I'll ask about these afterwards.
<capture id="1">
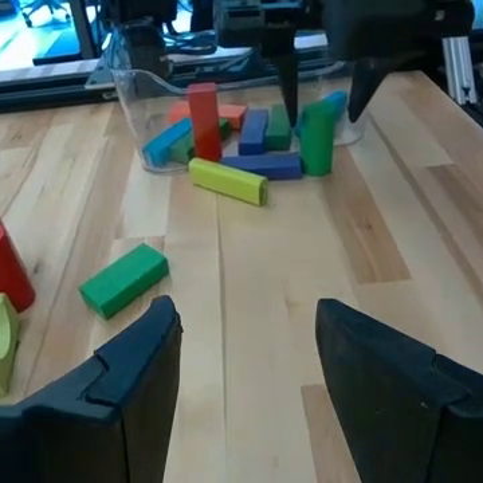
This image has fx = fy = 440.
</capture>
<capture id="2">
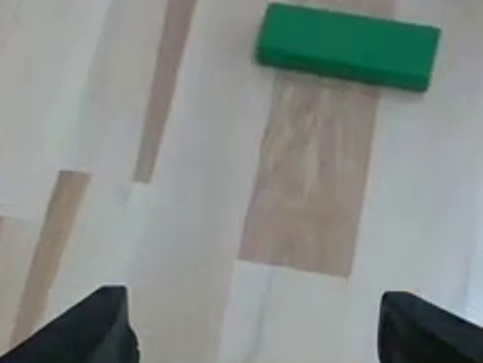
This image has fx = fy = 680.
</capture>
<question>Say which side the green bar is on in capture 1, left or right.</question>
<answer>left</answer>
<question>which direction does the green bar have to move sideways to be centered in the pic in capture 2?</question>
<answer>left</answer>
